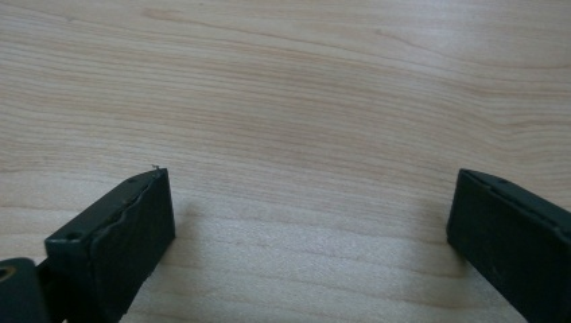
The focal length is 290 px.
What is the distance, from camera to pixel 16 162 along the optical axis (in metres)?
0.110

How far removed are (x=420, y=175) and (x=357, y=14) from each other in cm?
9.1

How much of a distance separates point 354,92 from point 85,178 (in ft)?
0.365

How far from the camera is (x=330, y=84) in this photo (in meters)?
0.128

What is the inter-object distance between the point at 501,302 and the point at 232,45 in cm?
14.3

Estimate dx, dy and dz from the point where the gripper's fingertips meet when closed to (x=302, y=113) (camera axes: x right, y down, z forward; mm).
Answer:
(-2, -26, 9)

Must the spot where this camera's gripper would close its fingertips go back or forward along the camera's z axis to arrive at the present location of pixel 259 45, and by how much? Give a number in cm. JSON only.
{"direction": "forward", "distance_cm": 2.6}

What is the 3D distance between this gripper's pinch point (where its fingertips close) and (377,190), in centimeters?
2.6

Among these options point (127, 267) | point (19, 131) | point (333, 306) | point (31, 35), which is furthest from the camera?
point (31, 35)

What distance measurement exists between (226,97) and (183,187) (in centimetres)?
4.3

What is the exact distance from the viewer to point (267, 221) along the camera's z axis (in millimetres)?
101

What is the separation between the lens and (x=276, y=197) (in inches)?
4.12

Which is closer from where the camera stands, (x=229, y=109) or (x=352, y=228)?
(x=352, y=228)

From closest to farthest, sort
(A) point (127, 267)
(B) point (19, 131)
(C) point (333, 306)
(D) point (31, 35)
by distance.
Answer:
(A) point (127, 267) < (C) point (333, 306) < (B) point (19, 131) < (D) point (31, 35)

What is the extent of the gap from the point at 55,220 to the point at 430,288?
4.96 inches

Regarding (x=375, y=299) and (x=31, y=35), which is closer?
(x=375, y=299)

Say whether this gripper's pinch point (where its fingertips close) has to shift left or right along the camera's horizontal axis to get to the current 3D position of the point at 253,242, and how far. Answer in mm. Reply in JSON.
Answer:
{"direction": "left", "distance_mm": 19}

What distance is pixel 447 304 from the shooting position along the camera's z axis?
0.089 m

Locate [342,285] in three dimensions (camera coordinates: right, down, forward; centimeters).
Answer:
(1.8, 3.9, 9.1)

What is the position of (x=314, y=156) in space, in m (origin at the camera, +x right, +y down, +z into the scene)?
(0.011, -0.002, 0.112)

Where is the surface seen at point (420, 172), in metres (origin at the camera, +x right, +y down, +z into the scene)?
(0.050, 0.004, 0.108)

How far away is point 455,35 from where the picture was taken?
0.140m

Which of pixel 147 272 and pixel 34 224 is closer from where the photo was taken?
pixel 147 272

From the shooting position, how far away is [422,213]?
0.101 metres

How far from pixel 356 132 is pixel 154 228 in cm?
8.0

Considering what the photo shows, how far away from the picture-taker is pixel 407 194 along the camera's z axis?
10.5 centimetres

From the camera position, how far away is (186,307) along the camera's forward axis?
0.088 m
